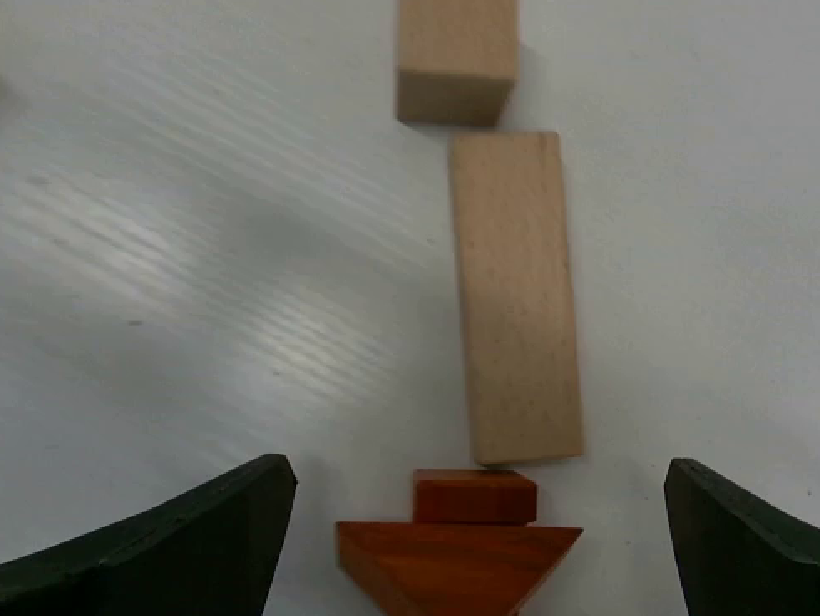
The true length of the block @ (517, 322), not its pixel size, is 9 cm.
In reality, the block @ (517, 322) is 3 cm wide.
In this image, the depth of the block @ (517, 322) is roughly 18 cm.
